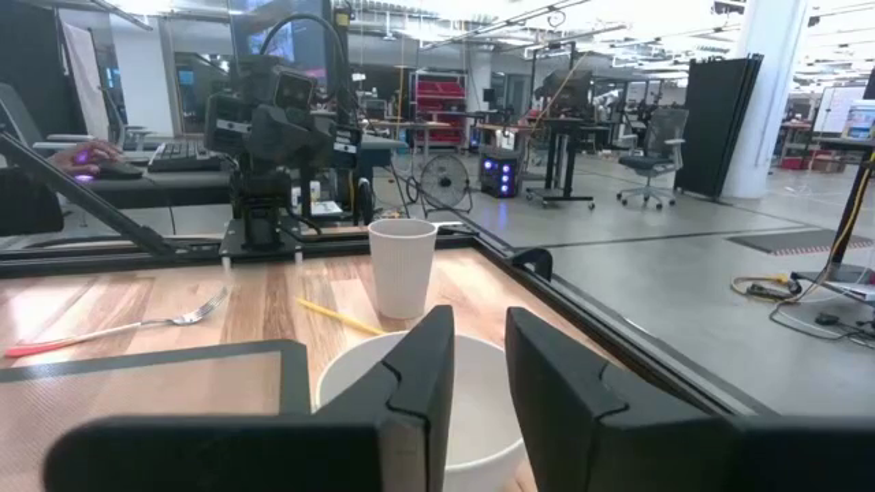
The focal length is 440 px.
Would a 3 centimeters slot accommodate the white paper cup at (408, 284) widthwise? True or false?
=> False.
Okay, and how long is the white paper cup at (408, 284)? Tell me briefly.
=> 12.5 centimeters, roughly.
